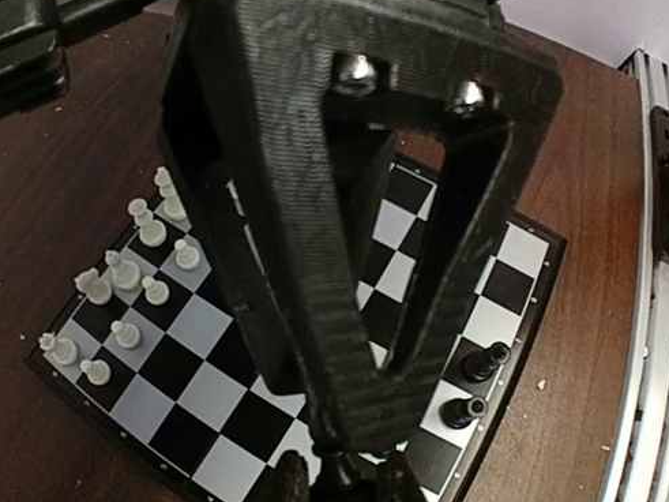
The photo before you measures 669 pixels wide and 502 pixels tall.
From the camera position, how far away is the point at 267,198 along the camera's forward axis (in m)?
0.062

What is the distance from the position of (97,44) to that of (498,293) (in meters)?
0.462

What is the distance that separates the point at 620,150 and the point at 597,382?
0.233m

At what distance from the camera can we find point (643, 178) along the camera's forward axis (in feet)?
1.201

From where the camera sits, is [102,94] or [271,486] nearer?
[271,486]

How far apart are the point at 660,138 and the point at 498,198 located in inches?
17.11

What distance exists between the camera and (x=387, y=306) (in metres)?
0.285

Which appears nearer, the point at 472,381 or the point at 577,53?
the point at 472,381

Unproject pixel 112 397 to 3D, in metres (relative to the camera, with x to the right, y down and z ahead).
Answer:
(-0.136, 0.091, 0.250)

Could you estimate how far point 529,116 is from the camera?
77 millimetres

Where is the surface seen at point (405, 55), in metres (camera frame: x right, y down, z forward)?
(0.010, -0.029, 0.062)

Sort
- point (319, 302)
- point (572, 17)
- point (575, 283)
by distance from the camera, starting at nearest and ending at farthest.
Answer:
point (319, 302) → point (575, 283) → point (572, 17)

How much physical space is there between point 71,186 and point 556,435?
0.411 meters

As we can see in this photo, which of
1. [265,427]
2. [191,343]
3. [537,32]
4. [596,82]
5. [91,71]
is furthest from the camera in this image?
[537,32]

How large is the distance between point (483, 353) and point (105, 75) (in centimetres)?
41.6

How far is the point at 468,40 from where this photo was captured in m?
0.066

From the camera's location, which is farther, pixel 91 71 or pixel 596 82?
pixel 596 82

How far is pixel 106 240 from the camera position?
0.315m

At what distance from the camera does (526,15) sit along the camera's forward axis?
479 mm

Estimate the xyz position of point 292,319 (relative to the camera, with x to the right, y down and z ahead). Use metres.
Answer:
(-0.007, 0.011, 0.071)

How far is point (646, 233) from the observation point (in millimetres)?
336

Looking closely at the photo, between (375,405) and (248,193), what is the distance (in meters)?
0.042

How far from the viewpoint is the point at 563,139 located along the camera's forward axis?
380 millimetres
